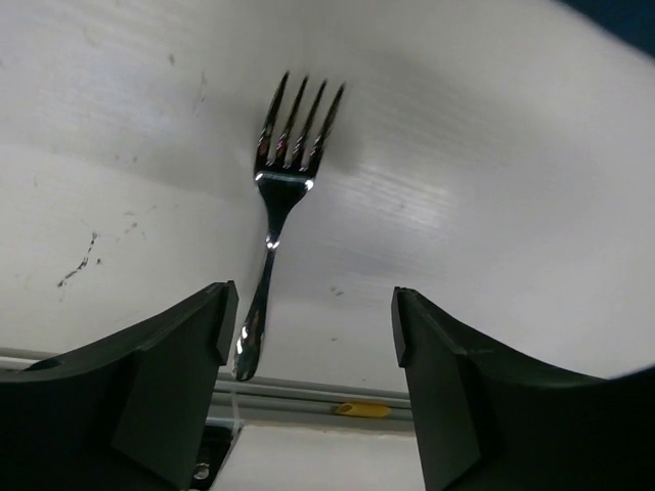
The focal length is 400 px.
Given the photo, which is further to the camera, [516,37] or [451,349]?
[516,37]

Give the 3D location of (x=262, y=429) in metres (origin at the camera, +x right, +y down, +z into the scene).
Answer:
(-0.045, 0.125, 0.279)

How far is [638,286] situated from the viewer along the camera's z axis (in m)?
0.249

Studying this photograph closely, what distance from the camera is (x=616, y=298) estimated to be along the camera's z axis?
0.830 ft

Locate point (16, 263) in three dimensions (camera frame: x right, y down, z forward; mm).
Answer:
(-138, 6, 177)

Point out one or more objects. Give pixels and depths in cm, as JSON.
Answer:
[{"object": "silver fork", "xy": [284, 194], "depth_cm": 17.1}]

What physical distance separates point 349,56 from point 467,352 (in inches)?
4.31

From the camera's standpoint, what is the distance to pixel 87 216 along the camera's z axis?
0.167m

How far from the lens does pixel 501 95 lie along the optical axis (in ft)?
0.522

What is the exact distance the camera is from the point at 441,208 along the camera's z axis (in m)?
0.190

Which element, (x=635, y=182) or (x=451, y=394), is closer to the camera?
(x=451, y=394)

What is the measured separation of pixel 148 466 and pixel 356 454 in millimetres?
273

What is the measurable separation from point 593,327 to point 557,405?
10.83 inches

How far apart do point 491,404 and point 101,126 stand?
15.3 centimetres

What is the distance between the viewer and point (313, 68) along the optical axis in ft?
0.470

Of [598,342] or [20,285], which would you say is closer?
[20,285]

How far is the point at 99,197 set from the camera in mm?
163

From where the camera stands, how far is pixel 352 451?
320 mm
